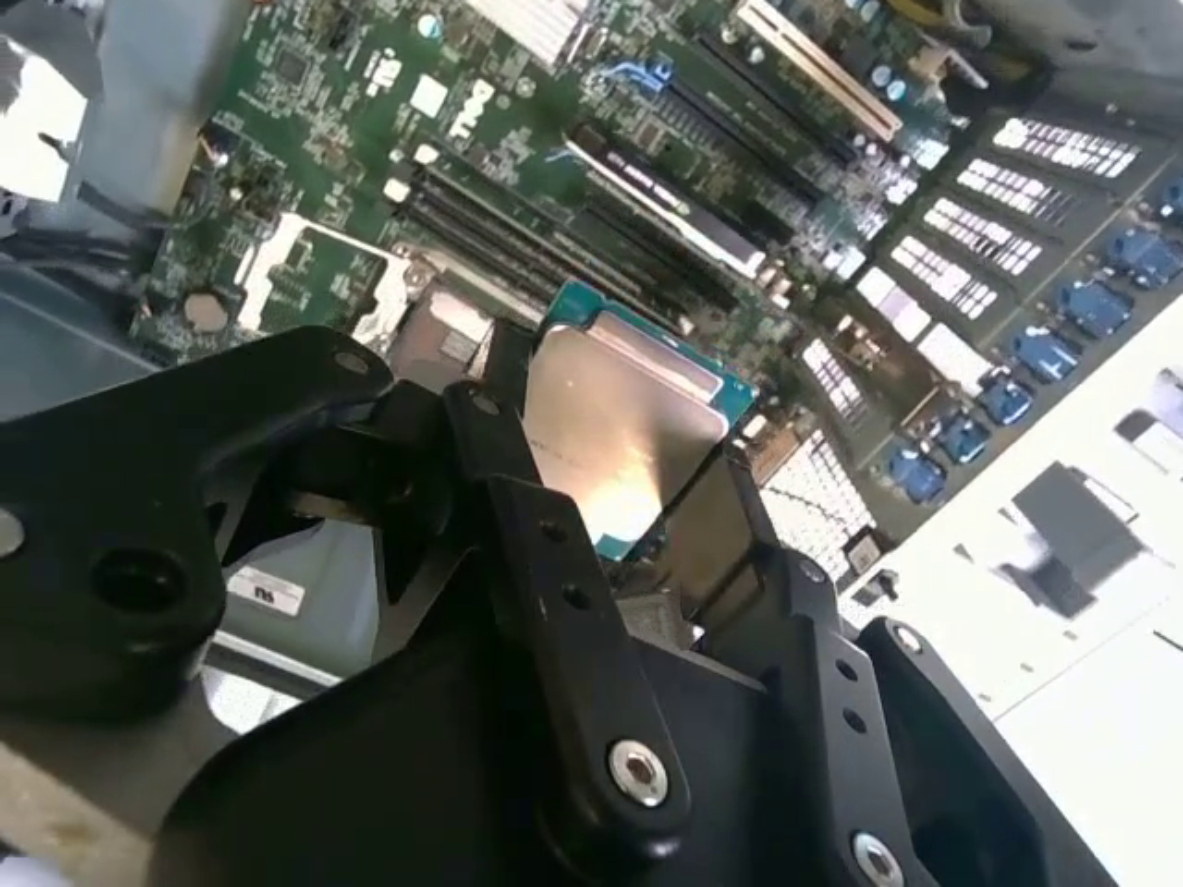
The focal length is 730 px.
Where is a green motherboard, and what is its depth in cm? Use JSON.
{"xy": [383, 130], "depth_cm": 32.1}
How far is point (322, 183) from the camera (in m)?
0.332
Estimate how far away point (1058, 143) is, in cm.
27.8
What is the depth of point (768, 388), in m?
0.387
